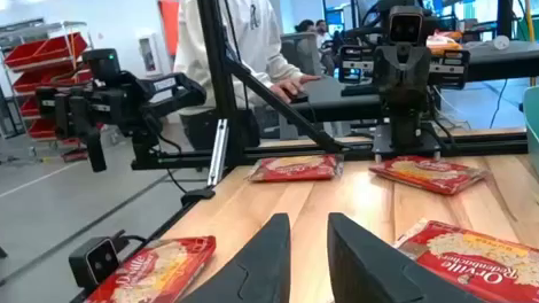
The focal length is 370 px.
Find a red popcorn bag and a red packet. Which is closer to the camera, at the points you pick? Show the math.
Red popcorn bag: at (319, 166), depth ≈ 71.3 cm
Red packet: at (442, 177), depth ≈ 59.1 cm
Compare the depths: 59.1 < 71.3
Closer: red packet
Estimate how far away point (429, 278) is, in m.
0.07
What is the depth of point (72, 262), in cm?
42.4
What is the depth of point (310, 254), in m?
0.46
